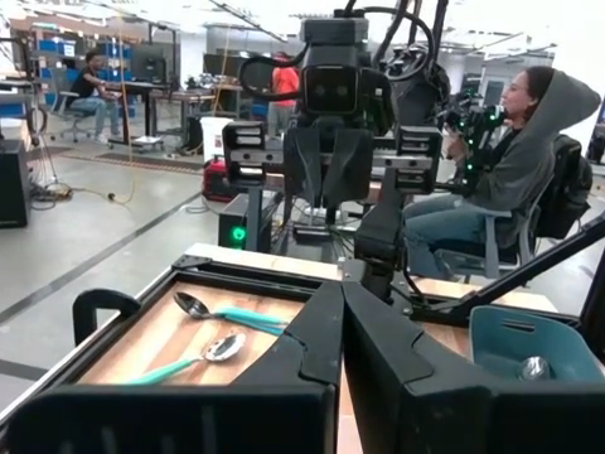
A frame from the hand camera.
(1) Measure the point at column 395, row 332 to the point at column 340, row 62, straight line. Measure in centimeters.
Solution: 29.6 cm
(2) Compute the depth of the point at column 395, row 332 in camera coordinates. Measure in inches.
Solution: 2.9 in
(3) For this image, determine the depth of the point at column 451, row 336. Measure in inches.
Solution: 26.2 in
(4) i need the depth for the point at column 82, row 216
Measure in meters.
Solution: 3.436 m
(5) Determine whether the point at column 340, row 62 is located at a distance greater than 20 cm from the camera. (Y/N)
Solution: Y
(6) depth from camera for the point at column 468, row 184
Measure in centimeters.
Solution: 175.9 cm
